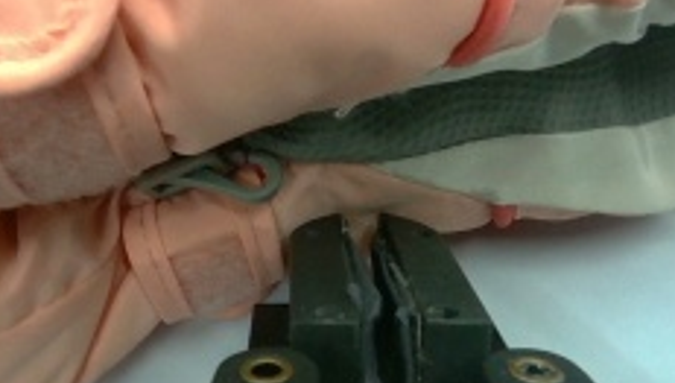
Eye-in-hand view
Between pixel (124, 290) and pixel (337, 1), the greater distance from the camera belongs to pixel (124, 290).
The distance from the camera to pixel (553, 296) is 0.12 m.
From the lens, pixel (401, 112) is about 0.10 m away.
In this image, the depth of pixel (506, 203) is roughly 0.10 m.
